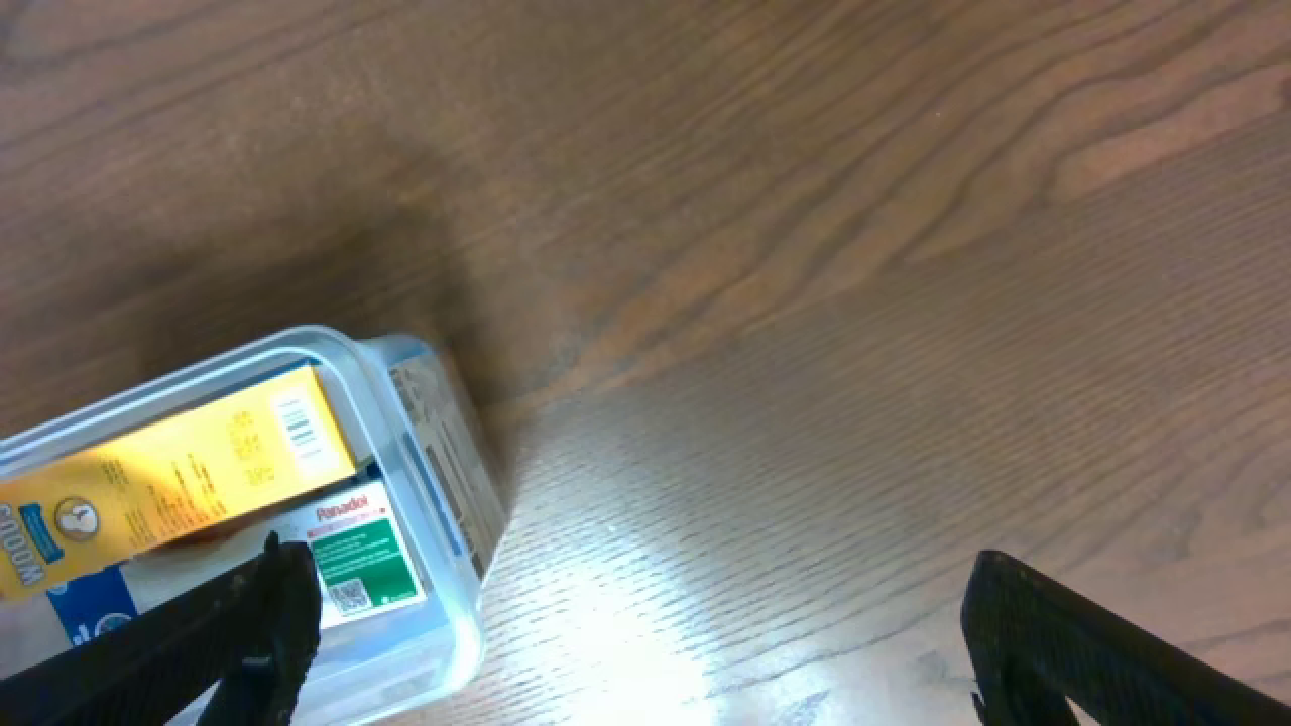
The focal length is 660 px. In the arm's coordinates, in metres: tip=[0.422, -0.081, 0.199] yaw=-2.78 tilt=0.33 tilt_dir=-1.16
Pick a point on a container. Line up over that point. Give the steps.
Container: pixel (396, 658)
Where the gripper would land: (650, 390)
Gap right in the picture ≈ -0.100 m
Gap up in the picture ≈ -0.099 m
Picture right, in the arm's axes = (cos(yaw), sin(yaw)) = (cos(-2.78), sin(-2.78)) = (-0.935, -0.354)
Picture up, in the arm's axes = (-sin(yaw), cos(yaw)) = (0.354, -0.935)
Move = gap right * picture right + gap up * picture up = -0.100 * (-0.935, -0.354) + (-0.099) * (0.354, -0.935) = (0.058, 0.128) m
New position = tip + move = (0.422, -0.081) + (0.058, 0.128) = (0.480, 0.047) m
Length of the move = sqrt(0.058^2 + 0.128^2) = 0.141 m
Already lined up (within 0.02 m)? 0.141 >= 0.02, so no
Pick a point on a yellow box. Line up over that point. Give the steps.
Yellow box: pixel (249, 450)
Where the gripper would land: (650, 390)
Gap right in the picture ≈ -0.134 m
Gap up in the picture ≈ -0.008 m
Picture right, in the arm's axes = (cos(yaw), sin(yaw)) = (cos(-2.78), sin(-2.78)) = (-0.935, -0.354)
Picture up, in the arm's axes = (-sin(yaw), cos(yaw)) = (0.354, -0.935)
Move = gap right * picture right + gap up * picture up = -0.134 * (-0.935, -0.354) + (-0.008) * (0.354, -0.935) = (0.122, 0.055) m
New position = tip + move = (0.422, -0.081) + (0.122, 0.055) = (0.544, -0.026) m
Length of the move = sqrt(0.122^2 + 0.055^2) = 0.134 m
Already lined up (within 0.02 m)? 0.134 >= 0.02, so no
